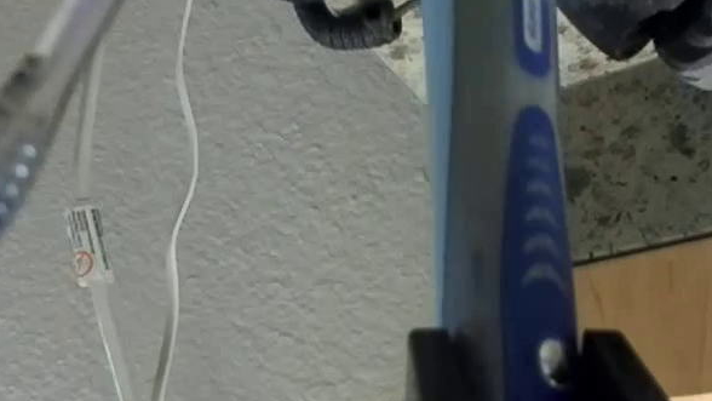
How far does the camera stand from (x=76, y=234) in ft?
1.412

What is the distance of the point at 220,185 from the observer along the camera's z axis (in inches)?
19.24

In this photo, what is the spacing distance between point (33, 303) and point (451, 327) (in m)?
0.436

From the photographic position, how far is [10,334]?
53.7 centimetres

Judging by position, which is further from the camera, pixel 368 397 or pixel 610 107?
pixel 368 397

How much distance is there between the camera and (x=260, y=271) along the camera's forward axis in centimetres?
45.1

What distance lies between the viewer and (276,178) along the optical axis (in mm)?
470

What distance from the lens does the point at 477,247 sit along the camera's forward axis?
0.159 meters

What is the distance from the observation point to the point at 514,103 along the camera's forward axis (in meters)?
0.167

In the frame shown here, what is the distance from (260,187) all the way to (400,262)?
101mm

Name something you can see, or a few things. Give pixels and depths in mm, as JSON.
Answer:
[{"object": "toothbrush", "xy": [497, 95], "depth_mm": 168}]

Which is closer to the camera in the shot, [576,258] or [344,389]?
[576,258]

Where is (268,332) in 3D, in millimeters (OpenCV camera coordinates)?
(-43, 65, 435)

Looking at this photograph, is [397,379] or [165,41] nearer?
[397,379]

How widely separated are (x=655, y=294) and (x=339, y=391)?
14.9cm

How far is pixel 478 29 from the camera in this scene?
0.173 m

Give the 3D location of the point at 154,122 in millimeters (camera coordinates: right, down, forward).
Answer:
(-120, -45, 534)

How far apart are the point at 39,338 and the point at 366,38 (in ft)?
1.014
